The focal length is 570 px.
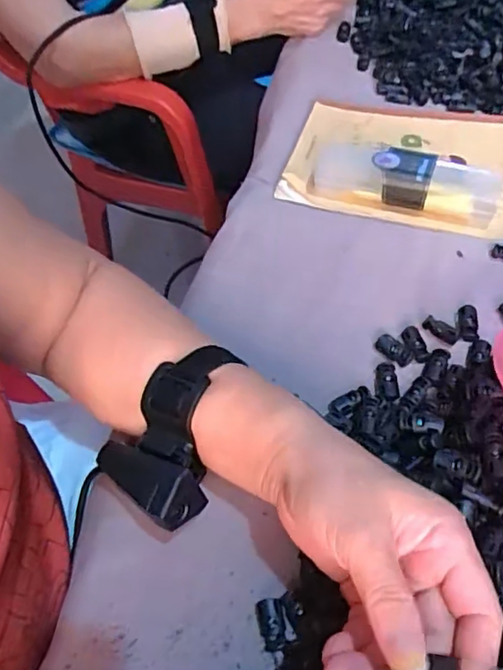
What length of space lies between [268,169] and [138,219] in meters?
0.299

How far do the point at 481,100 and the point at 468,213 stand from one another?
0.590 feet

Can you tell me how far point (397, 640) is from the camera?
0.215m

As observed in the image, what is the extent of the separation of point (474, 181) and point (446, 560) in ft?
1.105

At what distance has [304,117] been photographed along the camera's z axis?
1.967 ft

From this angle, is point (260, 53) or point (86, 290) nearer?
point (86, 290)

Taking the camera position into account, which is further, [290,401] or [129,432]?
[129,432]

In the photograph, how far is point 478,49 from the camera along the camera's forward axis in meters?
0.626

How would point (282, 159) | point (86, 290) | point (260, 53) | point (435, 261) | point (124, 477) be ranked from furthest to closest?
point (260, 53) → point (282, 159) → point (435, 261) → point (86, 290) → point (124, 477)

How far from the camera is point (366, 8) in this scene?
2.271 ft

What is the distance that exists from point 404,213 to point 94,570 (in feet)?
1.215

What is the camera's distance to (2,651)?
0.306 m

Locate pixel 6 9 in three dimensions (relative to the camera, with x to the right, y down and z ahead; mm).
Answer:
(-246, -327, 615)

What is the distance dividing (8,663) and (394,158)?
17.93 inches

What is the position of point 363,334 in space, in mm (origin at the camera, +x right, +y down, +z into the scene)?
(84, 1, 418)

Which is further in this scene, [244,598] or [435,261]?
[435,261]

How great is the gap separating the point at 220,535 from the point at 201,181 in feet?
1.678

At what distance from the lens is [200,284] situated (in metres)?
0.453

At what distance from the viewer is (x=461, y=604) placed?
0.239 metres

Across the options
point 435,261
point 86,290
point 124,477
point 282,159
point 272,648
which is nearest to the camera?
point 272,648

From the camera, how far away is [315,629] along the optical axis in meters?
0.290

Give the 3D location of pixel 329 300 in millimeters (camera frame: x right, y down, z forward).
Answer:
(60, -25, 436)

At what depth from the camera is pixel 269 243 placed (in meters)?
0.478
